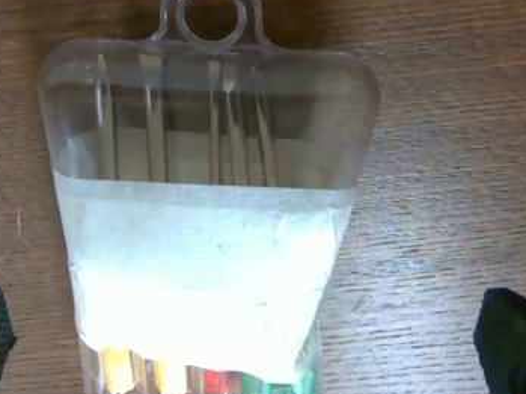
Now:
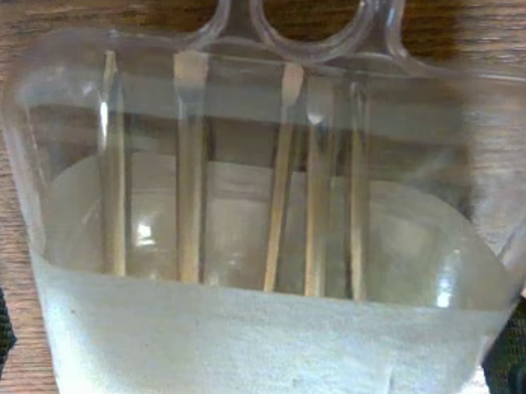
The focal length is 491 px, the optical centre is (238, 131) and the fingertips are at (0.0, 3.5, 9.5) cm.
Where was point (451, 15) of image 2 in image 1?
[320, 26]
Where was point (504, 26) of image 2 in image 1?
[356, 30]
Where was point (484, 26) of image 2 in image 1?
[343, 31]
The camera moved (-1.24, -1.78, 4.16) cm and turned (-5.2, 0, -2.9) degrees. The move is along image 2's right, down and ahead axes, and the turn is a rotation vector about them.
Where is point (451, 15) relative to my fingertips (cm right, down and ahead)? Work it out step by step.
Match in image 1: (320, 26)
Lens distortion: small
Corrected for the turn = (320, 26) rotated by (5.2, 0, 2.9) degrees = (328, -17)
Shift in x = 328 - 451 = -123 px
Pixels from centre = 328 - 238 = 90 px
Depth = (focal length × move right - pixels from centre × move ahead) / shift = (491 × (-1.24) - 90 × 4.16) / (-123) = (-608.84 - 374.4) / (-123) = -983.24 / (-123) = 8.0 cm
Right of the camera = (x - centre x) × depth / focal length = (451 - 238) × 8.0 / 491 = 3.5 cm
Down from the camera = (y - centre y) × depth / focal length = (15 - 131) × 8.0 / 491 = -1.9 cm
Offset = (right, down, depth) - fingertips = (3.5, -1.9, 8.0) - (0.0, 3.5, 9.5) = (3.5, -5.4, -1.5) cm
Between the fingers? no
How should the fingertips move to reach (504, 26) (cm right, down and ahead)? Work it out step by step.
Match in image 1: (356, 30)
Lens distortion: small
Corrected for the turn = (356, 30) rotated by (5.2, 0, 2.9) degrees = (365, -11)
Shift in x = 365 - 504 = -139 px
Pixels from centre = 365 - 238 = 127 px
Depth = (focal length × move right - pixels from centre × move ahead) / shift = (491 × (-1.24) - 127 × 4.16) / (-139) = (-608.84 - 528.32) / (-139) = -1137.16 / (-139) = 8.2 cm
Right of the camera = (x - centre x) × depth / focal length = (504 - 238) × 8.2 / 491 = 4.4 cm
Down from the camera = (y - centre y) × depth / focal length = (26 - 131) × 8.2 / 491 = -1.8 cm
Offset = (right, down, depth) - fingertips = (4.4, -1.8, 8.2) - (0.0, 3.5, 9.5) = (4.4, -5.3, -1.3) cm
Between the fingers? no
